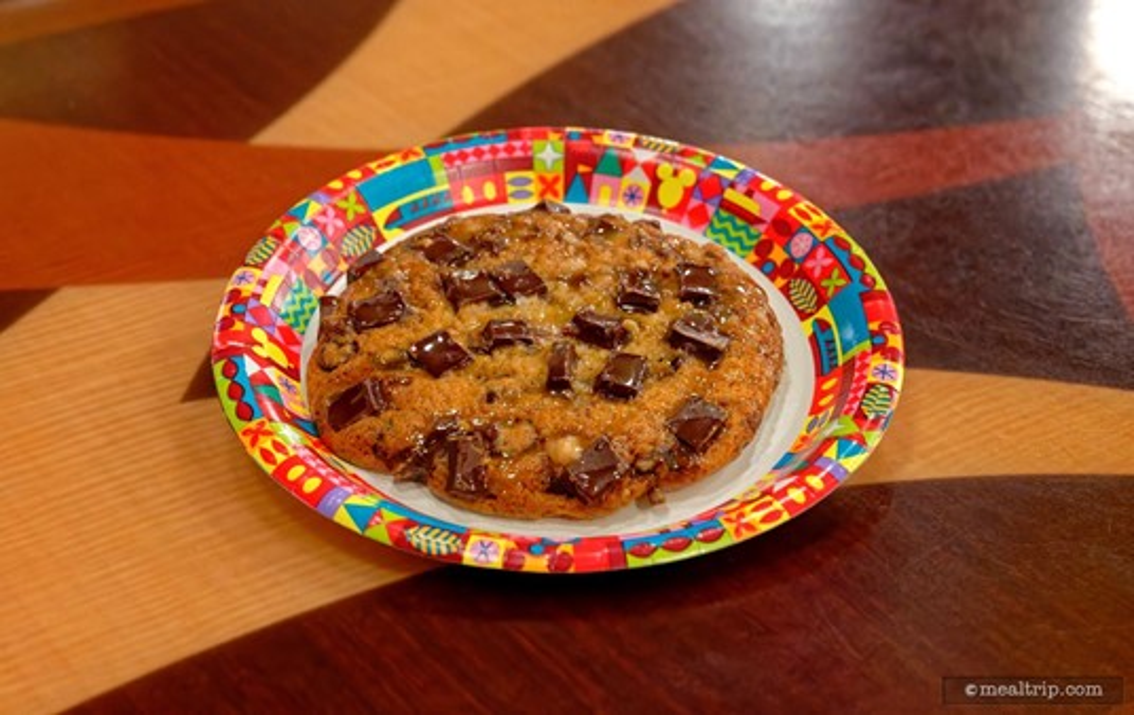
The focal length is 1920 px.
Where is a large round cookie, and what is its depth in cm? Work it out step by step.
Position in the image: (544, 362)
Edges: (307, 371), (781, 358)
Size in the image = sqrt((781 - 307)^2 + (371 - 358)^2) = 474 px
True size ≈ 11.7 cm
Depth = focal length * true size / size in the image = 1920 * 11.7 / 474 = 47.4 cm
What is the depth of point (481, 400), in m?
0.462
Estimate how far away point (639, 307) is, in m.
0.489
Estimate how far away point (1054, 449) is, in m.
0.490
